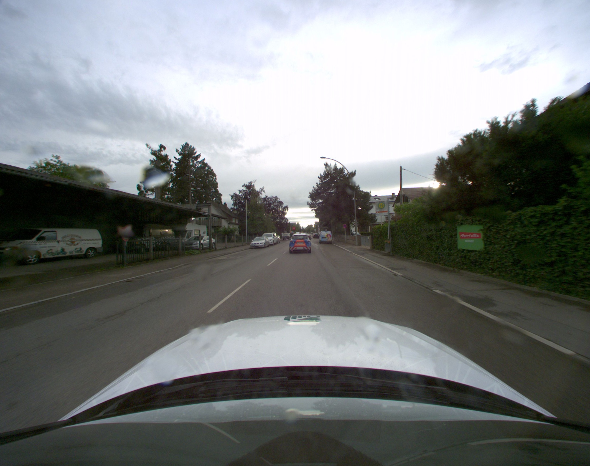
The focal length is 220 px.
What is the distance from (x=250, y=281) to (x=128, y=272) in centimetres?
688

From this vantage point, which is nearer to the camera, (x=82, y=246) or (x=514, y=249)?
(x=514, y=249)

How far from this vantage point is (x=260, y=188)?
2459 inches

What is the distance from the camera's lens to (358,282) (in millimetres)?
6669

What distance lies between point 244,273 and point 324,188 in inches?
1092

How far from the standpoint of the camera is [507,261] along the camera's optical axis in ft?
19.4

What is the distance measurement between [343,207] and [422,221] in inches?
1048

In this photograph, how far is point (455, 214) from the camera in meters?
8.07

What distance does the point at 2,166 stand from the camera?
8812 mm

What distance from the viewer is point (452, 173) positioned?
26.2 feet

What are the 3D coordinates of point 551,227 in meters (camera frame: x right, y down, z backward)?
(5.48, -0.09, -4.80)

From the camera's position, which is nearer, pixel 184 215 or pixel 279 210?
pixel 184 215

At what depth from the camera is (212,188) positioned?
201ft

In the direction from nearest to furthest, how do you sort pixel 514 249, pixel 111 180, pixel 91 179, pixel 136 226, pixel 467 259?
1. pixel 514 249
2. pixel 467 259
3. pixel 136 226
4. pixel 91 179
5. pixel 111 180

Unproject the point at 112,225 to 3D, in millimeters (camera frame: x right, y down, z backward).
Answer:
(-15317, -511, -18073)

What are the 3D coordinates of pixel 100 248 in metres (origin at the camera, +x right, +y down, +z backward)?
(-13.40, 1.13, -14.87)

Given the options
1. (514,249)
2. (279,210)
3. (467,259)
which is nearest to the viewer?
(514,249)

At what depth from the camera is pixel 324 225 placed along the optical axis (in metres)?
72.1

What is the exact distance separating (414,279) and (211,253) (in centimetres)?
1669

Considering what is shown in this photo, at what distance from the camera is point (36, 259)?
11.4 metres

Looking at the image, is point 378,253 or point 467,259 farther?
point 378,253

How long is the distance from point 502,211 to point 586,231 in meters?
3.32

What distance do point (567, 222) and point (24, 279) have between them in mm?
16219
